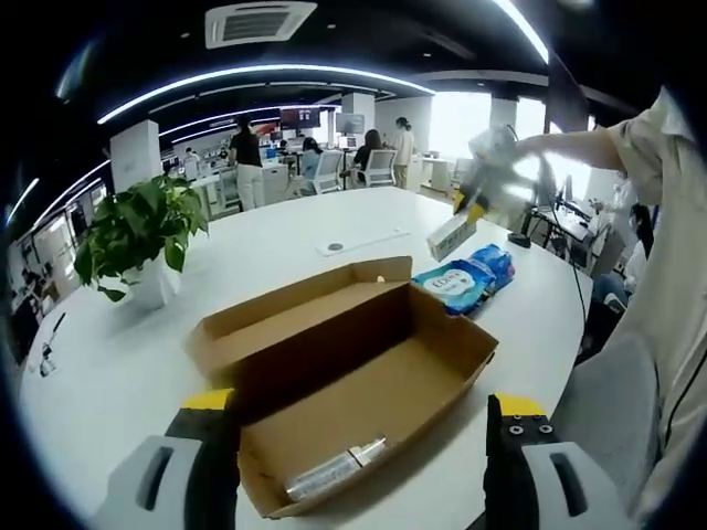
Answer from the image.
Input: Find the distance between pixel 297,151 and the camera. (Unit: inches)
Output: About 103.3 in from the camera.
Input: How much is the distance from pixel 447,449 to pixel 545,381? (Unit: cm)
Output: Just about 20.7 cm.
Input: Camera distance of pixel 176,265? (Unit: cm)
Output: Looks like 33.3 cm.
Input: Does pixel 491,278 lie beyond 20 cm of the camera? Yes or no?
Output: Yes.
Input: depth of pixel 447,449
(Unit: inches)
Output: Maybe 8.4 in.
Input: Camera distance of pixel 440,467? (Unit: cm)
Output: The camera is 19.5 cm from pixel 440,467.
